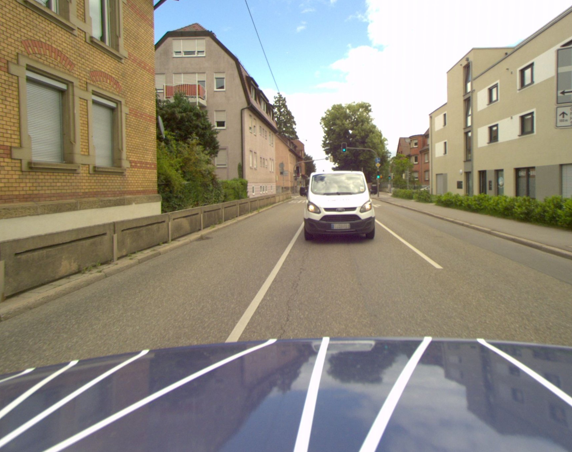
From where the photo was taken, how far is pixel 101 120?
8856mm

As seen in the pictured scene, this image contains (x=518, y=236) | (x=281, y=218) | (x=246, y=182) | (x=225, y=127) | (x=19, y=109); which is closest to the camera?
(x=19, y=109)

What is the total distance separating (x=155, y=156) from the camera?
1105 centimetres

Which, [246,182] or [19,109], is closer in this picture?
[19,109]

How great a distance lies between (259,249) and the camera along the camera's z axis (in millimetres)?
8414

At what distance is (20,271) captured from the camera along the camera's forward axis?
493 cm

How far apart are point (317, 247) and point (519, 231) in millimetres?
6984

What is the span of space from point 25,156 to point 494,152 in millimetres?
23949

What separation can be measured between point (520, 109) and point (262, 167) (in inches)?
793

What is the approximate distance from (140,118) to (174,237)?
13.9 feet

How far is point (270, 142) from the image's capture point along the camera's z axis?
31336mm

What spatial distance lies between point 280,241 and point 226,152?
49.9ft

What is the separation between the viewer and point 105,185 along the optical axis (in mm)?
8924

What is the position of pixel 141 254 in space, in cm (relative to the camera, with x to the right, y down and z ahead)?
(-325, 61, 766)

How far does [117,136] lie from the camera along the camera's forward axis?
30.4ft

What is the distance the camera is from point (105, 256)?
6.54 m

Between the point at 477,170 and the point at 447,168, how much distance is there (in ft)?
19.8

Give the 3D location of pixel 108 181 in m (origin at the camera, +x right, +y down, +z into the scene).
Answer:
(-4.79, -1.30, 9.00)

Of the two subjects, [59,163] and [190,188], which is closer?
[59,163]

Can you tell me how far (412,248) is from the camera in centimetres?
780

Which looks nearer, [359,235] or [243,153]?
[359,235]

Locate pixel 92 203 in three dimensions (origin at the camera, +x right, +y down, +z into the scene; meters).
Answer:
(-4.87, -0.65, 8.51)

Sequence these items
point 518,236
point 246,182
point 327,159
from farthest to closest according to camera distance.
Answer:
1. point 327,159
2. point 246,182
3. point 518,236
